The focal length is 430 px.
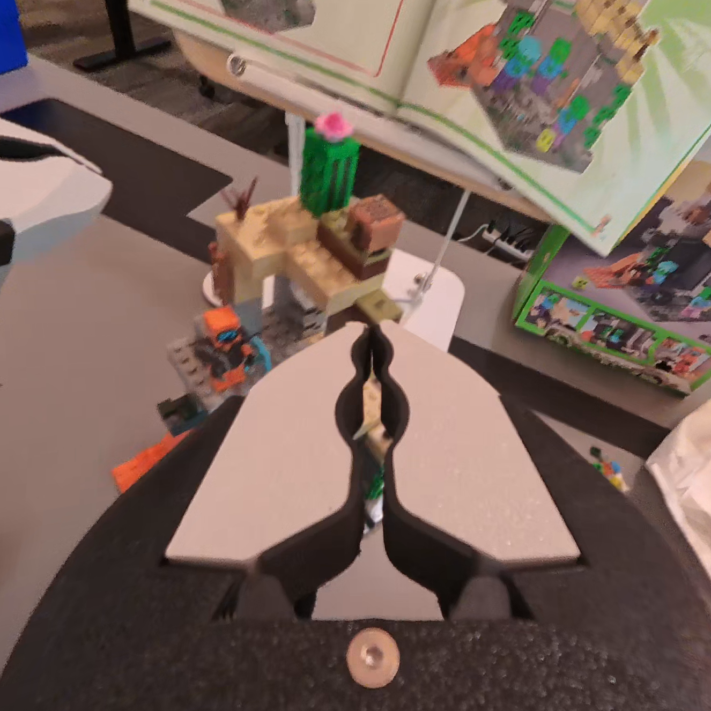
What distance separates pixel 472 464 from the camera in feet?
0.257

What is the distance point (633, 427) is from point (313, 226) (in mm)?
355

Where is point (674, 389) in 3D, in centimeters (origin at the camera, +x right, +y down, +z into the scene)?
(31.8, 3.2, 41.3)

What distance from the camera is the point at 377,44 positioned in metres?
0.255

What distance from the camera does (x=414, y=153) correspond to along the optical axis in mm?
269

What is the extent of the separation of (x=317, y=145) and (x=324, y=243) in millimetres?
40

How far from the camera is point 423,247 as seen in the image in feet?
1.604

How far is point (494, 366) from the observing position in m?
0.398

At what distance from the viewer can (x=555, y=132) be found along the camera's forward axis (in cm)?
22.4

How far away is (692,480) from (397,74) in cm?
35.7

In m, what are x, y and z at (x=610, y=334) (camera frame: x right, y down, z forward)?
(0.247, -0.021, 0.404)

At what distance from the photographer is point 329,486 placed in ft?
0.247

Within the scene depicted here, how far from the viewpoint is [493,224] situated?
1.658 meters

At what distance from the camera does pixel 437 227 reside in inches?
70.10

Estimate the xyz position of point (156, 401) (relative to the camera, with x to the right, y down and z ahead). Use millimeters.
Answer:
(-141, 32, 319)
